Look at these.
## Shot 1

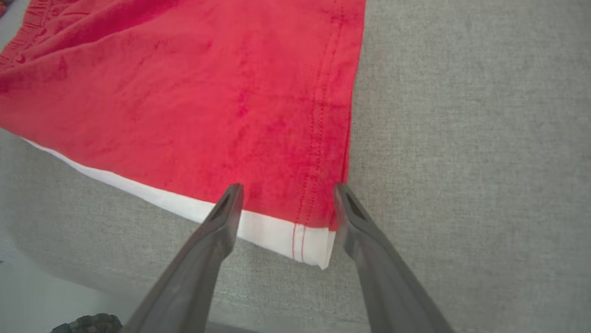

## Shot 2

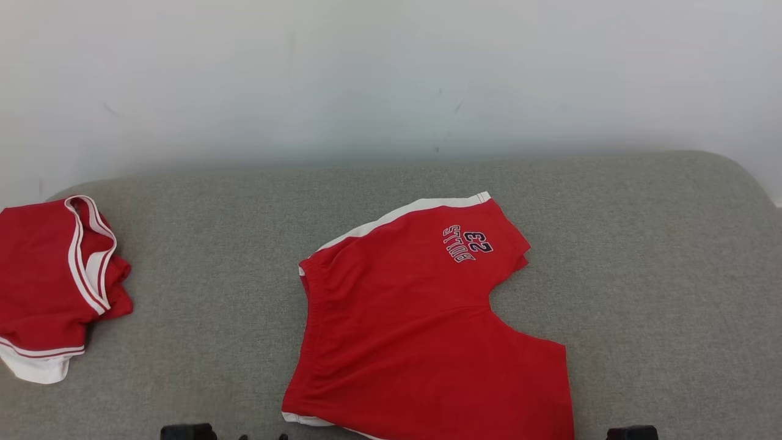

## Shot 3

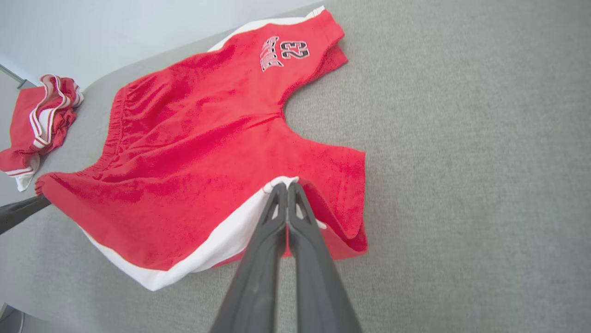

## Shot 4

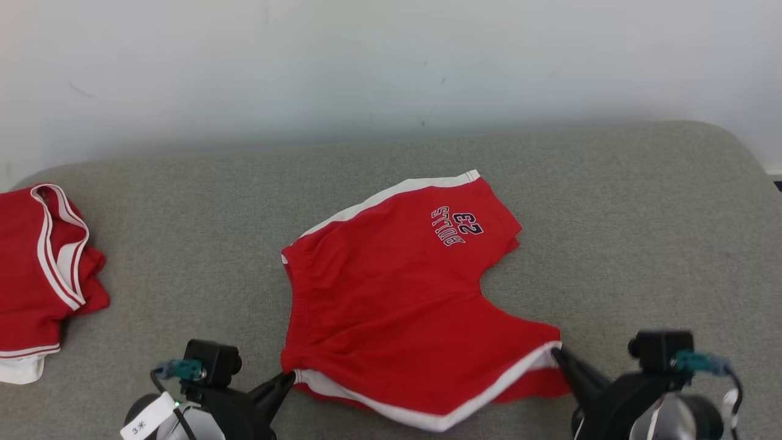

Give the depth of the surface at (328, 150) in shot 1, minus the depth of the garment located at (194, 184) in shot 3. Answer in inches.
-3.8 inches
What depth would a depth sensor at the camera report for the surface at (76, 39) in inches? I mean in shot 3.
Approximately 24.2 inches
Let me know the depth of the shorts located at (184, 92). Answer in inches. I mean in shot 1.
Approximately 5.8 inches
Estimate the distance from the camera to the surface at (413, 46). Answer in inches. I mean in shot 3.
Approximately 8.7 inches
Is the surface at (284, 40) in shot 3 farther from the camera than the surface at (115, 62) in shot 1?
Yes
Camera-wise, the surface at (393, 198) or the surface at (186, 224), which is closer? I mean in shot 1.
The surface at (393, 198)
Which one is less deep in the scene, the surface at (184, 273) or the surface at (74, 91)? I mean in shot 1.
The surface at (184, 273)
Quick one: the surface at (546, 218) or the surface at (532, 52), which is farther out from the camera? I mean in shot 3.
The surface at (532, 52)
